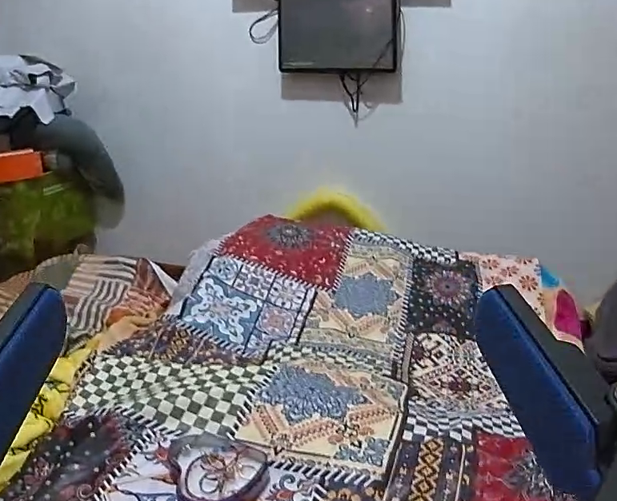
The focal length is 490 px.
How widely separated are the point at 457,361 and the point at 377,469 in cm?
37.2

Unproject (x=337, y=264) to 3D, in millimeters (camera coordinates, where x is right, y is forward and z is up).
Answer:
(58, 1004, -30)

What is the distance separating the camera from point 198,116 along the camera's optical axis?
5.760ft

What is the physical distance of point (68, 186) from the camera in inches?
69.84

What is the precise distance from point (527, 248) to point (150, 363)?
4.619ft

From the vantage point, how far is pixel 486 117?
4.995ft

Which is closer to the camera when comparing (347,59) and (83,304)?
(83,304)

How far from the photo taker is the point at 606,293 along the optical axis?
1555 millimetres

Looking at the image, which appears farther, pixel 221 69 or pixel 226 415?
pixel 221 69

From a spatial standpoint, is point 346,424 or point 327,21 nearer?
point 346,424

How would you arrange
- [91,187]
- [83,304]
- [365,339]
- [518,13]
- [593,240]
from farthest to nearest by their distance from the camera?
[91,187] > [593,240] > [518,13] > [83,304] > [365,339]

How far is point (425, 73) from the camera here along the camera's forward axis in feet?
4.99

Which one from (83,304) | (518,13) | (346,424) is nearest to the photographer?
(346,424)

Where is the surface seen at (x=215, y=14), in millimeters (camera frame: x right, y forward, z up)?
(-330, 1607, 841)

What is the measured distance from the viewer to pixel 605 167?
1.48 meters

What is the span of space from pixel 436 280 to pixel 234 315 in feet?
1.29

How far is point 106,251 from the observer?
2.07 m

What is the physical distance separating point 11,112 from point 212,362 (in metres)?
1.35

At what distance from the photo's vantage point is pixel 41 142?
5.195ft

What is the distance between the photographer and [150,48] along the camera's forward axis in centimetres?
170.4

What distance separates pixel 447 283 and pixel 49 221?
1.45 metres

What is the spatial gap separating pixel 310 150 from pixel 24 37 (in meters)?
1.42

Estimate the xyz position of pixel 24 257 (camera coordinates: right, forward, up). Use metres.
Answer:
(-1.029, 1.602, -0.065)
